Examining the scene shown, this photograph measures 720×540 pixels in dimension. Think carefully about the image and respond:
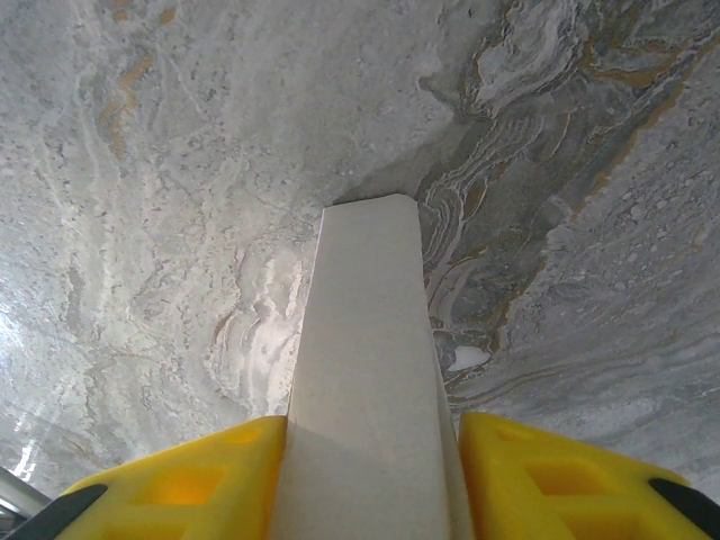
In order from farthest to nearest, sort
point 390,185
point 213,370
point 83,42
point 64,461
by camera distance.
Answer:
point 64,461 > point 213,370 > point 390,185 > point 83,42

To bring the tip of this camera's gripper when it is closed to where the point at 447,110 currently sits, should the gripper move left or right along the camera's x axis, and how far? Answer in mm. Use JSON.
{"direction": "right", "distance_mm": 21}

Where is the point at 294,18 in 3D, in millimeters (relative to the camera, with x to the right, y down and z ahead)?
(-17, -59, 102)

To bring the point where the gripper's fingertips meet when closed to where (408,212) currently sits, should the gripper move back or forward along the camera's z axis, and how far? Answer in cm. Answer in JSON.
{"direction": "forward", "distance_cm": 4.1}

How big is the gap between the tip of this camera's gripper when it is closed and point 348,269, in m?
0.044

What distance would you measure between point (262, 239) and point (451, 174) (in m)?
0.067

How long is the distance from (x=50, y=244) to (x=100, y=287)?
2.4 cm

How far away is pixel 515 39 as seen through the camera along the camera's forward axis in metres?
0.106

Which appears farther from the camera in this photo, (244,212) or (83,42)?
(244,212)

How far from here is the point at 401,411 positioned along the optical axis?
8.5 cm

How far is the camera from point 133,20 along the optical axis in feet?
0.334

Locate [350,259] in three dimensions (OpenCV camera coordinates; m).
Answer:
(-0.004, -0.003, 0.121)

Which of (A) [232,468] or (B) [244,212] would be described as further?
(B) [244,212]

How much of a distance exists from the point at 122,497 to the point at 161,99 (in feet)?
0.317

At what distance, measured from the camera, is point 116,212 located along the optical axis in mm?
142

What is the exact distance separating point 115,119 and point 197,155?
0.023 metres

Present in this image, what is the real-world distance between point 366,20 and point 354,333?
0.073 metres

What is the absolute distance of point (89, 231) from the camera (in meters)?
0.148

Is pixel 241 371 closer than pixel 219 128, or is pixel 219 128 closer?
pixel 219 128

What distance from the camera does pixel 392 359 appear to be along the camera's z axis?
3.73 inches

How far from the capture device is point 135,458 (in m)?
0.292

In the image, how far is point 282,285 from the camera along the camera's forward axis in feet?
0.554

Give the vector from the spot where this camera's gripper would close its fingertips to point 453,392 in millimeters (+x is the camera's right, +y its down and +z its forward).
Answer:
(45, 29, 140)

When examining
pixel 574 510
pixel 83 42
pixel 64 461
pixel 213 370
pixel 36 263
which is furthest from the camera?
pixel 64 461

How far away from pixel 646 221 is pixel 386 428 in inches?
4.81

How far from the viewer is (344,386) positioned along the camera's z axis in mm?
91

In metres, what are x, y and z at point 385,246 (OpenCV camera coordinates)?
(0.006, -0.007, 0.124)
